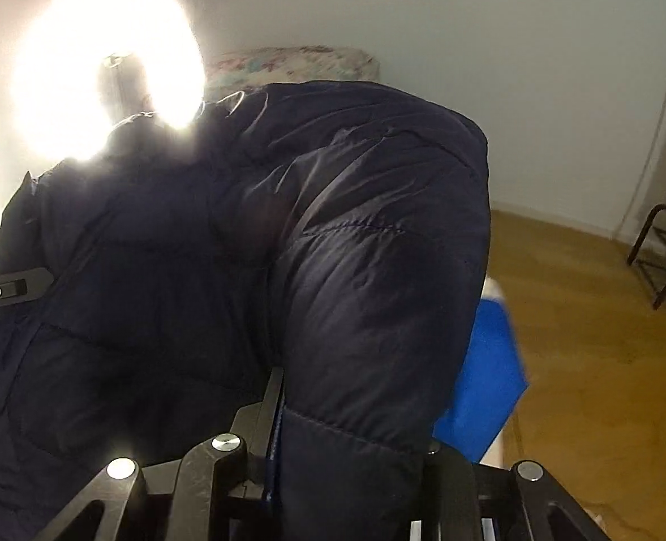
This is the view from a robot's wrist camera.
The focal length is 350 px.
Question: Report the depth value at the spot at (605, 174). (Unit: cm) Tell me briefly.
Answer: 129 centimetres from the camera.

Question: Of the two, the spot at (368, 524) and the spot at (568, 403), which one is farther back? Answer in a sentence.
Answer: I'd go with the spot at (568, 403).

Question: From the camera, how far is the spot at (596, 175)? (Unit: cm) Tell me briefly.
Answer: Approximately 131 centimetres.

